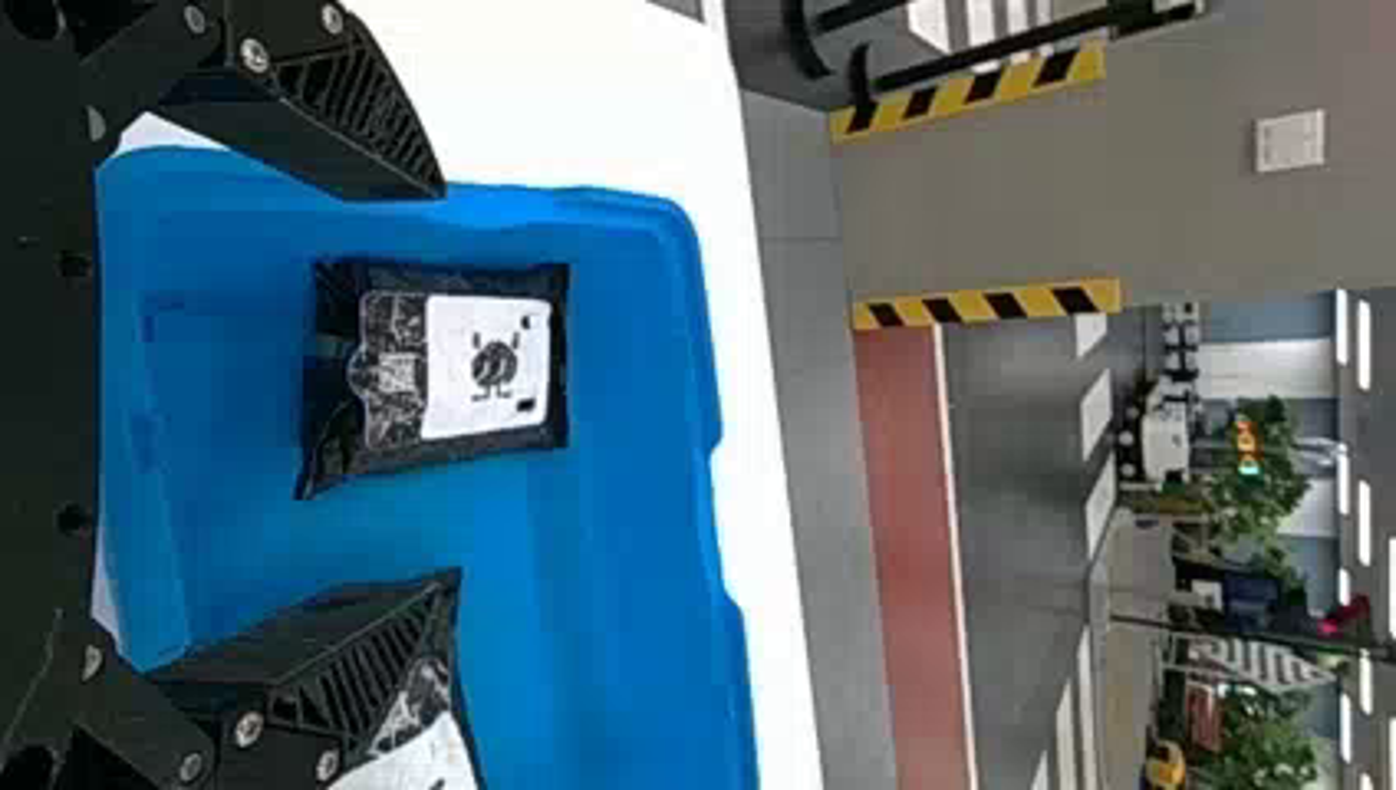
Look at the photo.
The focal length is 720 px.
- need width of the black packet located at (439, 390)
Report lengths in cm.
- 7 centimetres
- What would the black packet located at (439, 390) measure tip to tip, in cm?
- 11 centimetres
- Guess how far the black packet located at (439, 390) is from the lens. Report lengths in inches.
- 10 inches
